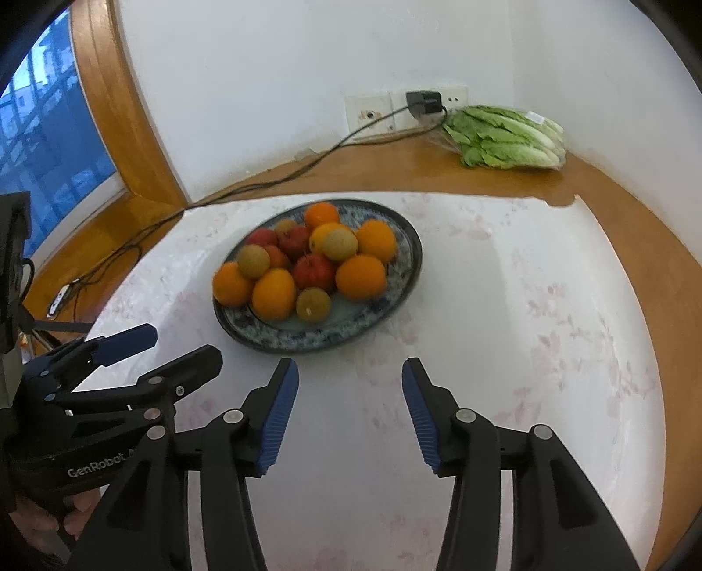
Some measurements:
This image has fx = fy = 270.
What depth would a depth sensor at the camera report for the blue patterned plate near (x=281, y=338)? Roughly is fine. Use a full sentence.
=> In camera coordinates, the blue patterned plate near (x=281, y=338) has a depth of 0.18 metres.
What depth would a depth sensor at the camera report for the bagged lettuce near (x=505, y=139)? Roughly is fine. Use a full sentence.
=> In camera coordinates, the bagged lettuce near (x=505, y=139) has a depth of 0.29 metres.
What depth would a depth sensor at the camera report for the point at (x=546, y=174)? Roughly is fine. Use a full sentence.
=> In camera coordinates, the point at (x=546, y=174) has a depth of 0.30 metres.
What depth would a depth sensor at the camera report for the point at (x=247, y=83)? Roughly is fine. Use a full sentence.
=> In camera coordinates, the point at (x=247, y=83) has a depth of 0.32 metres.
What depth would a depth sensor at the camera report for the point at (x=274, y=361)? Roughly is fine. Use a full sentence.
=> In camera coordinates, the point at (x=274, y=361) has a depth of 0.18 metres.
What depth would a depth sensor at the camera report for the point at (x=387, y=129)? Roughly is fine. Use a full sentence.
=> In camera coordinates, the point at (x=387, y=129) has a depth of 0.44 metres.
